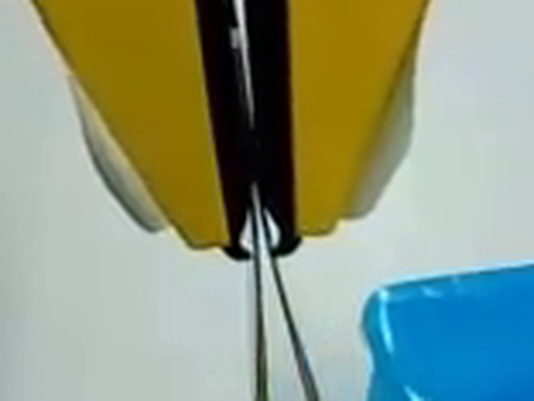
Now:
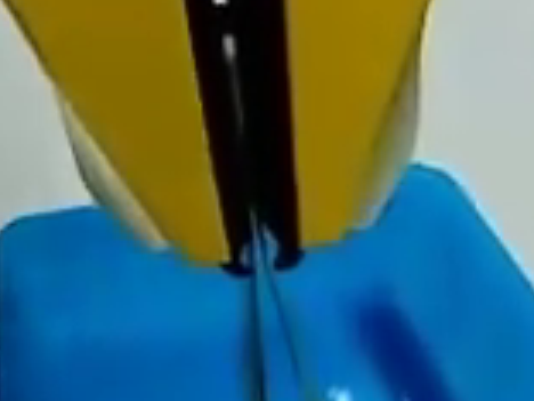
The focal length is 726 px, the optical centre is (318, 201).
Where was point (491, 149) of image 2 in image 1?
out of view
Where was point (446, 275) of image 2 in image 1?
out of view
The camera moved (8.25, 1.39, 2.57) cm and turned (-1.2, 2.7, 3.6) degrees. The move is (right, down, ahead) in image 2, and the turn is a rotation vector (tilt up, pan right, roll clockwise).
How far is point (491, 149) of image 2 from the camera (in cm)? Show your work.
Same point in image 1: out of view, so can't triangulate
Depth by eye ≈ 30.9 cm
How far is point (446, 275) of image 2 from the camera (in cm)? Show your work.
Same point in image 1: out of view, so can't triangulate
Depth by eye ≈ 19.0 cm
